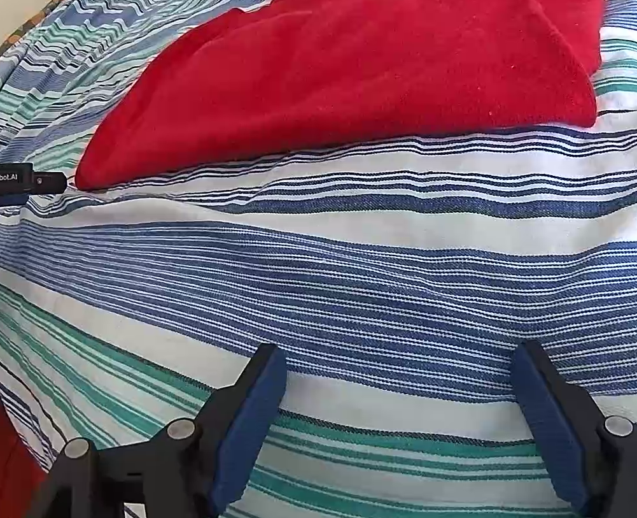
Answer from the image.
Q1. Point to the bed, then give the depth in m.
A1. (454, 268), 0.121 meters

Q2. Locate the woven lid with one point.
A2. Woven lid not found

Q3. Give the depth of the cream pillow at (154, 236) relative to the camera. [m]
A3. Not found

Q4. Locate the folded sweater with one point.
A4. (378, 64)

